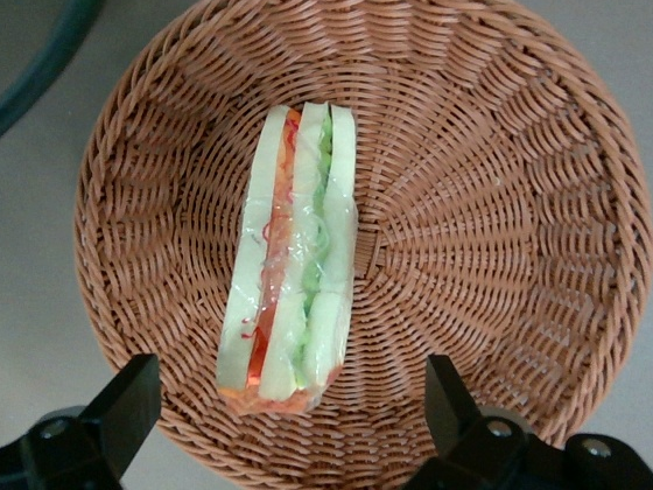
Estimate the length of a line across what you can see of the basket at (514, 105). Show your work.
Physical size ≈ 28.8 cm
Edge pixels: (83, 295), (636, 147)
Size in pixels = √((636 − 83)² + (295 − 147)²) = 572 px
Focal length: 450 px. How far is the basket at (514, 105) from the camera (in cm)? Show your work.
Distance from the camera = focal length × physical size / size in pixels = 450 × 28.8 / 572 = 22.7 cm
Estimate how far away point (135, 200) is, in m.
0.252
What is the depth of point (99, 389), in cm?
32.3
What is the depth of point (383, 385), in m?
0.282
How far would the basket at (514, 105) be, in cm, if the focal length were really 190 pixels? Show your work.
Distance from the camera = focal length × physical size / size in pixels = 190 × 28.8 / 572 = 9.6 cm
